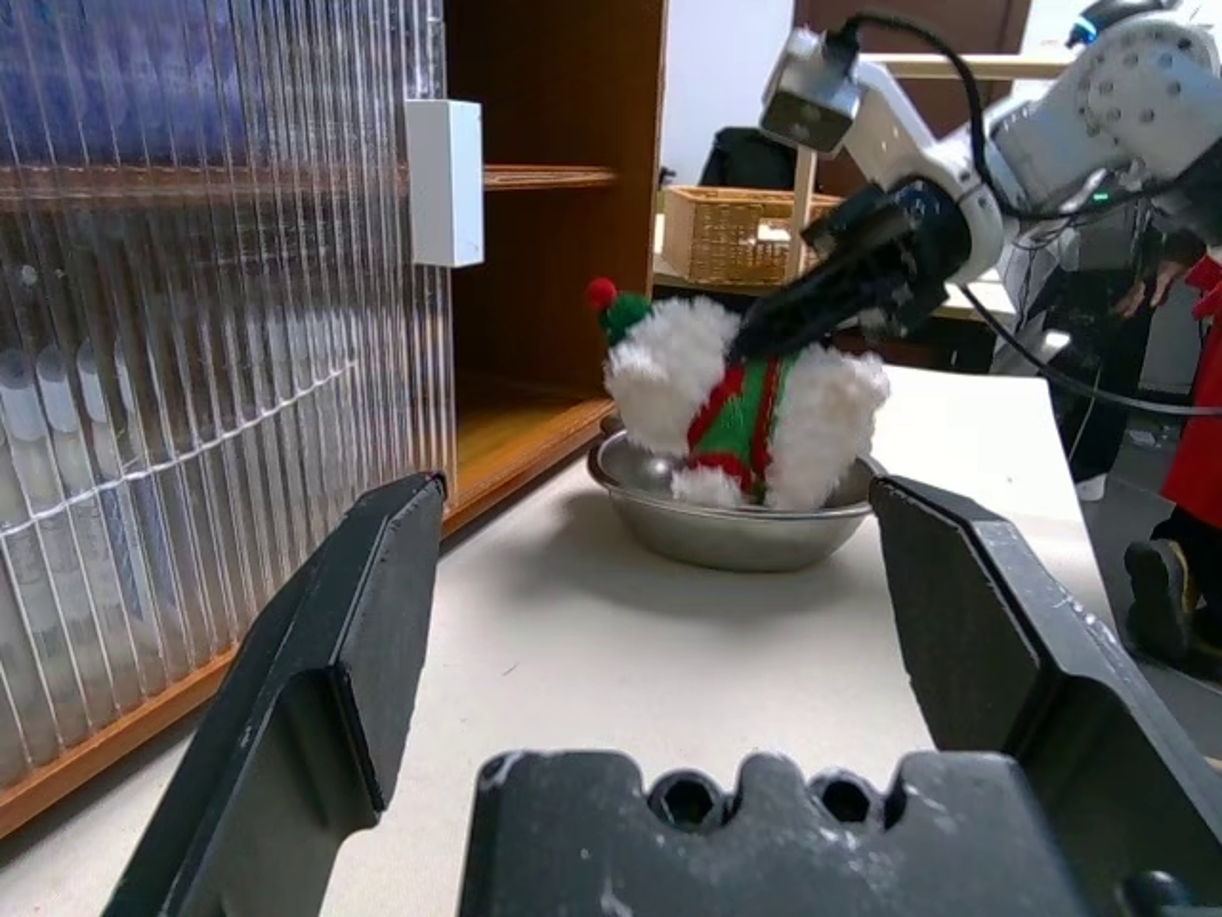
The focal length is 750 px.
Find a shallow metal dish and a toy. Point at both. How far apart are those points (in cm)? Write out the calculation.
Shallow metal dish: pixel (753, 539), depth ≈ 33.1 cm
Toy: pixel (770, 430), depth ≈ 34.5 cm
Difference across the image ≈ 5.0 cm
Depth difference = 34.5 - 33.1 = 1.4 cm
Distance = √(difference across the image² + depth difference²) = √(5.0² + 1.4²) = 5.2 cm
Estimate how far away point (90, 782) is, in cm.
21.7
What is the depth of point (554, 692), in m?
0.26
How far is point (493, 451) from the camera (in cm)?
41.2
